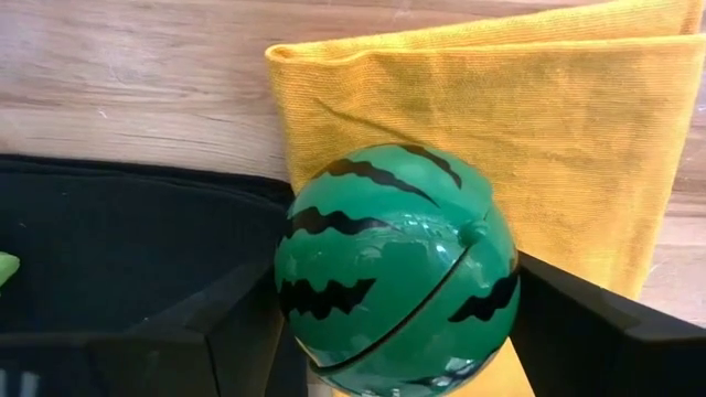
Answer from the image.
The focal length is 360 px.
Prompt: distance from camera to point (597, 89)?
Response: 0.097 metres

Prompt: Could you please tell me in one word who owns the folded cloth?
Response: Unknown

Prompt: Which lies at the greater depth: point (580, 349) or point (52, 71)?
Response: point (52, 71)

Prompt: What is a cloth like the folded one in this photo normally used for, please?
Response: A cloth like this is normally used for wiping or drying things, or as a napkin.

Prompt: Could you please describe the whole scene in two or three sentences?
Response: A shiny green ball-like object with dark wavy stripes, resembling a toy watermelon, is between the black fingers of a gripper. Below it, a folded yellow cloth lies on a light wooden surface. A dark cloth-like item is on the left, with a bit of something light green at the left edge.

Prompt: Range to the green striped watermelon toy at (394, 265)?
Response: 0.065 metres

Prompt: Depth ordering question: the yellow cloth at (530, 121) in front of point (307, 312) relative to the camera?
Response: no

